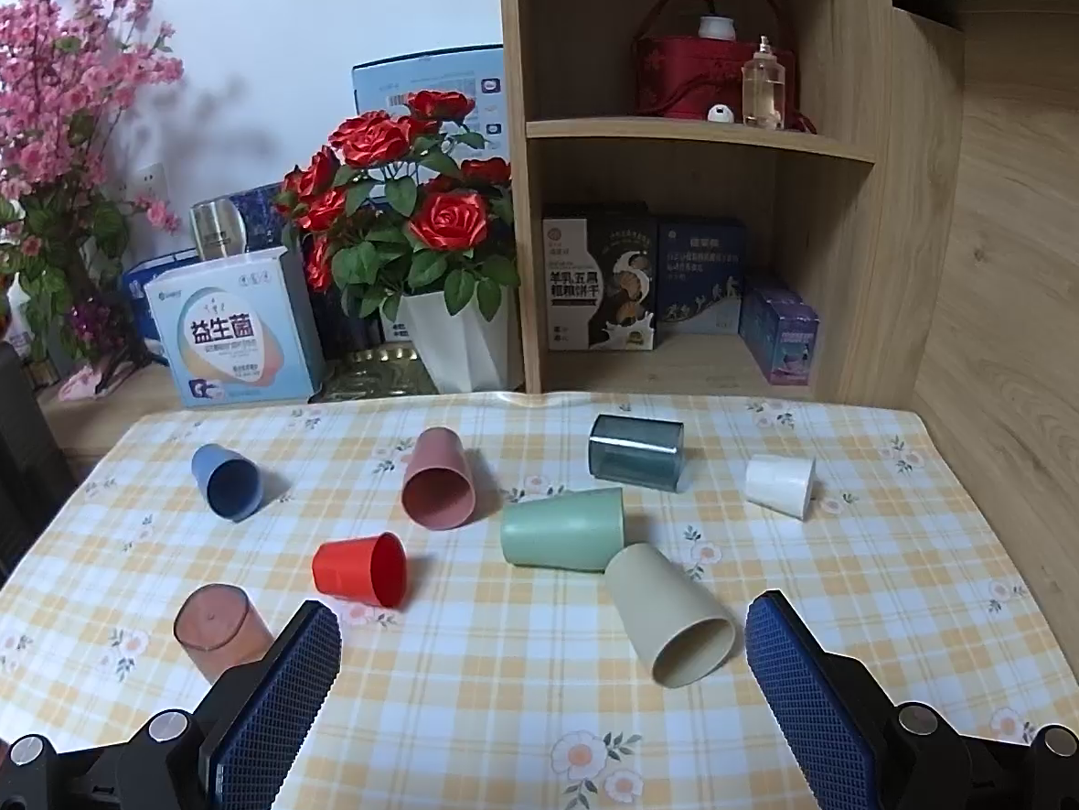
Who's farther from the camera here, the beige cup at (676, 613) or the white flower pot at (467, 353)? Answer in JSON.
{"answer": "white flower pot"}
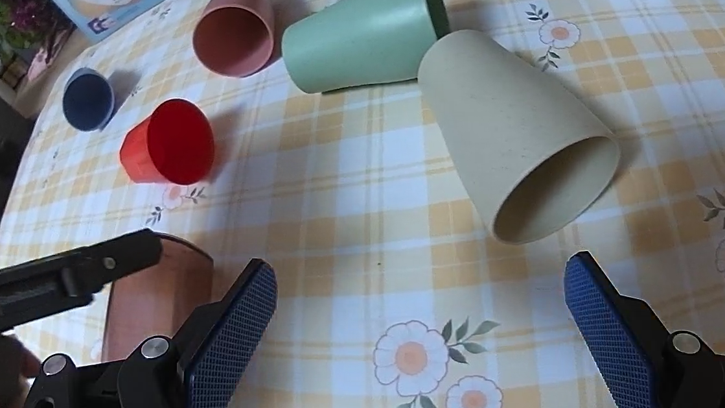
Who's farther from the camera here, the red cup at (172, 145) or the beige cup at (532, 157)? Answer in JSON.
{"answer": "red cup"}
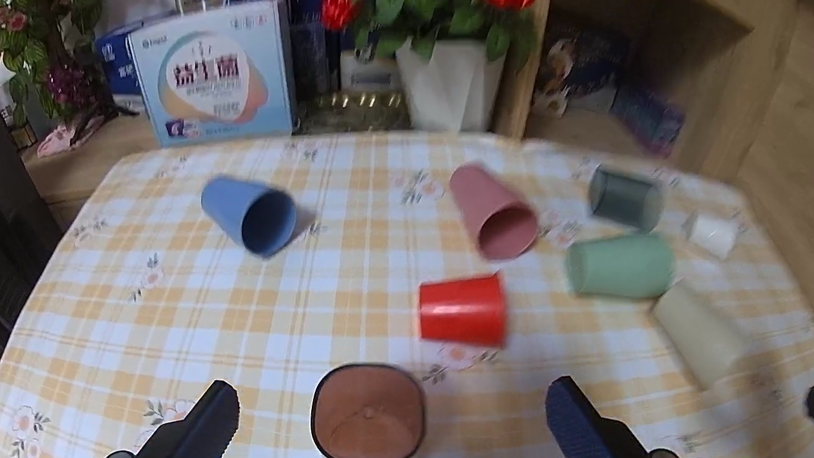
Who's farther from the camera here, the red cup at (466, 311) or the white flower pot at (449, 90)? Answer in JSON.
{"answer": "white flower pot"}
